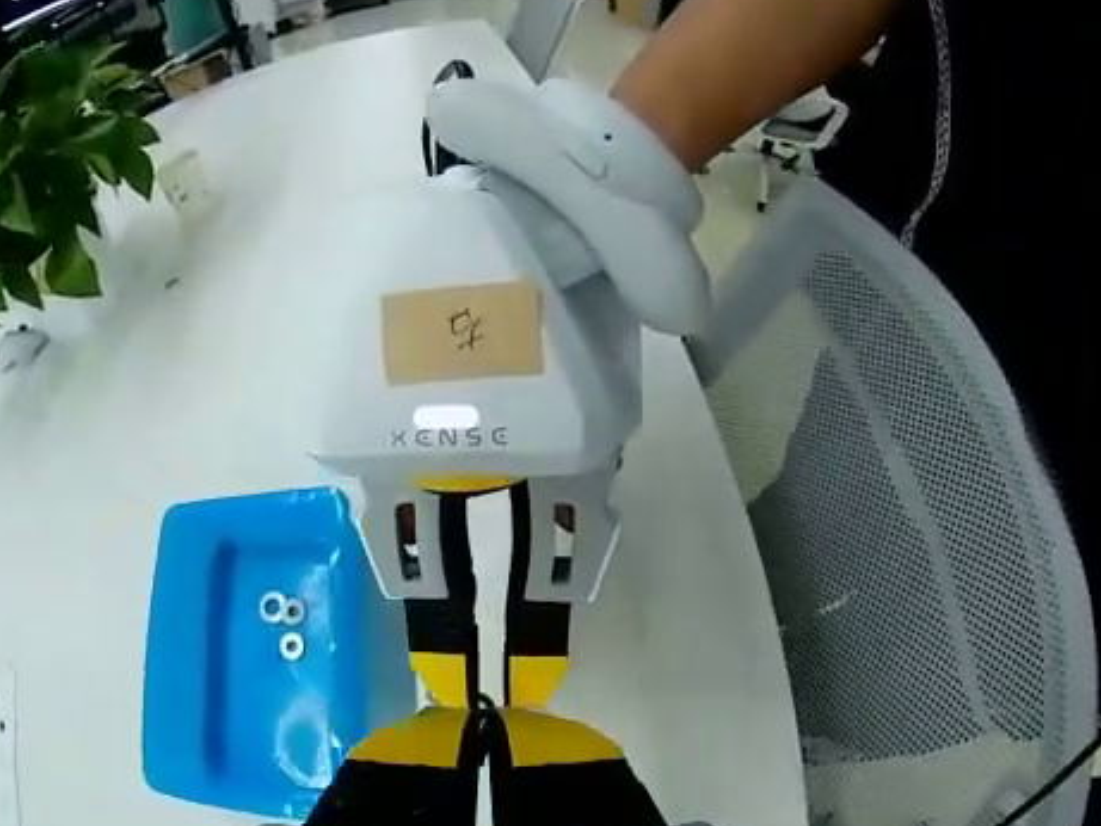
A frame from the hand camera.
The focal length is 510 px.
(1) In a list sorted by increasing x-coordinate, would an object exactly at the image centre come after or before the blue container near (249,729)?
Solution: after
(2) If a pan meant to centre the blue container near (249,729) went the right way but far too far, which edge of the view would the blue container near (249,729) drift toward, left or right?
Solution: right
